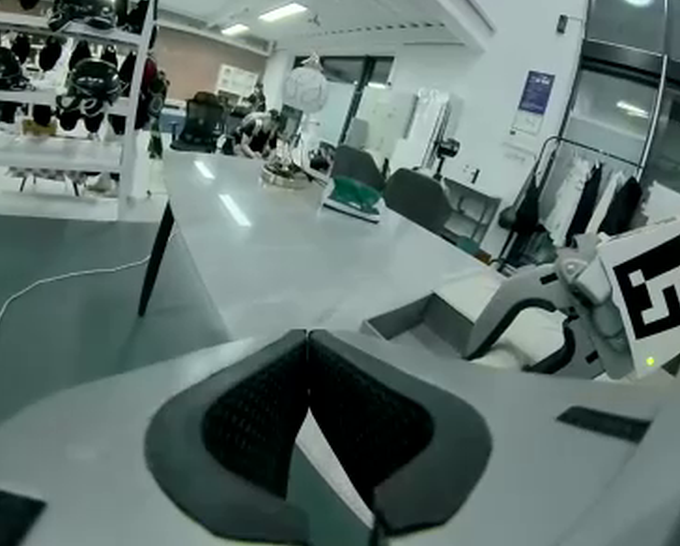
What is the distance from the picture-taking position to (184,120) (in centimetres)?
292.0

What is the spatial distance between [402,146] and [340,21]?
7.923 ft

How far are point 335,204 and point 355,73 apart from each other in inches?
179.74

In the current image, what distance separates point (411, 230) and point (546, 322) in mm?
484

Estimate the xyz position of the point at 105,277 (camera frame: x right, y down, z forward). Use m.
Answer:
(-1.110, 0.085, 1.115)

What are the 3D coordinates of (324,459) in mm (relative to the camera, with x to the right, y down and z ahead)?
(-9, 147, 216)

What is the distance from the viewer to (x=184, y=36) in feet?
10.891

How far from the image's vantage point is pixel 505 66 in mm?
2410

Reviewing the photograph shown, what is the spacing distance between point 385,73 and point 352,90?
69.4 cm

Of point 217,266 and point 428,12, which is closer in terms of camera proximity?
point 217,266

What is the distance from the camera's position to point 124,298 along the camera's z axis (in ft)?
3.561

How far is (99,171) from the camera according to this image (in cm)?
122.8

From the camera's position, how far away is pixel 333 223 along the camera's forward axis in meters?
0.657

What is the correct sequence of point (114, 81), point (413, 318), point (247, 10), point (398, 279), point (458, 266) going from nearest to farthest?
1. point (413, 318)
2. point (398, 279)
3. point (458, 266)
4. point (114, 81)
5. point (247, 10)

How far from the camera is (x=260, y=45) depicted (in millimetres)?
3954

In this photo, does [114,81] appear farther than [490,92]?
No

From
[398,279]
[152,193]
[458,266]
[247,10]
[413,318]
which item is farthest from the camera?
[247,10]

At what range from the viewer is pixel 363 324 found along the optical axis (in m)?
0.288

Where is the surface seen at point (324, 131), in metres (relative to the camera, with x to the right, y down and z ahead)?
(-0.247, -2.540, 4.679)

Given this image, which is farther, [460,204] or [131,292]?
[460,204]

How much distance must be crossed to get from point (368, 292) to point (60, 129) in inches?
99.37

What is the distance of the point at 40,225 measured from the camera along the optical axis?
1107mm

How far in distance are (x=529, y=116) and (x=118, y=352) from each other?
3.715m
